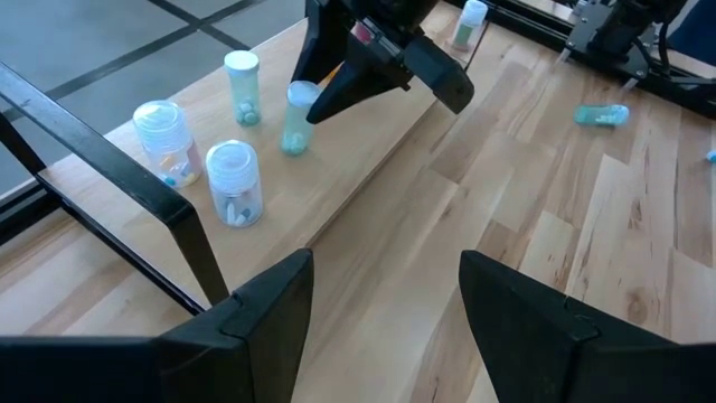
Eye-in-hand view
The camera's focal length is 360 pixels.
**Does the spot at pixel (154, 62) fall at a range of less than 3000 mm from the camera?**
Yes.

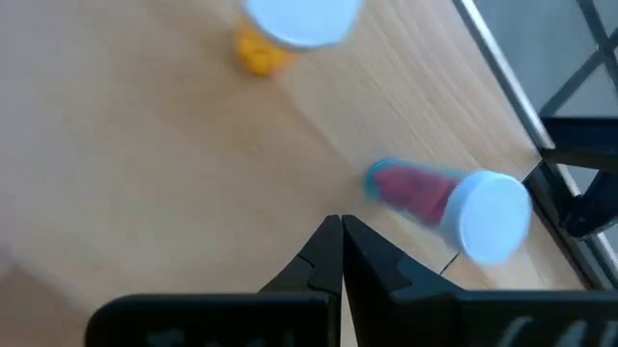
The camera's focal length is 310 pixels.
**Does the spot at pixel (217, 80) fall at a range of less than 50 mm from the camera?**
No.

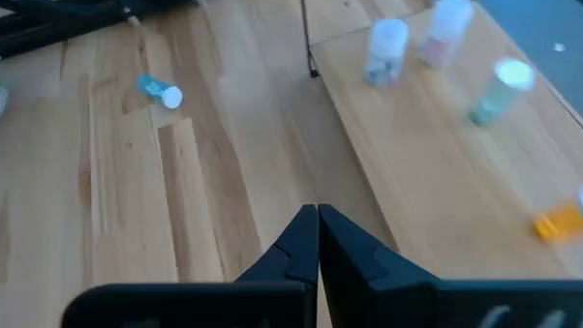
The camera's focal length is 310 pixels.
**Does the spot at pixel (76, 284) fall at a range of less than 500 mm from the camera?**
Yes.

